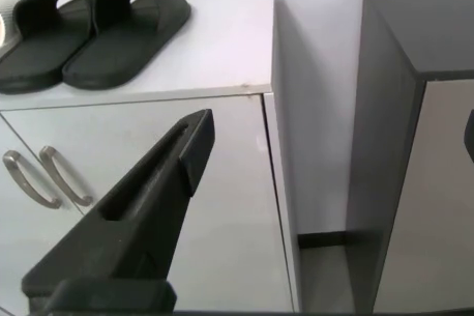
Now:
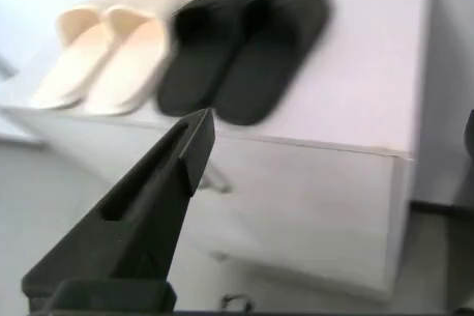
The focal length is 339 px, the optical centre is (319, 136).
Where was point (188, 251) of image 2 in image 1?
out of view
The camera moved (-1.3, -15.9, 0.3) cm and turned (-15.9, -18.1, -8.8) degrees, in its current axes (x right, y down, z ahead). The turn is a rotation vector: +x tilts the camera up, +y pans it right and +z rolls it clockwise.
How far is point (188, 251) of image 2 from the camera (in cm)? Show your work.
Match in image 1: out of view, so can't triangulate
Depth by eye ≈ 103.4 cm
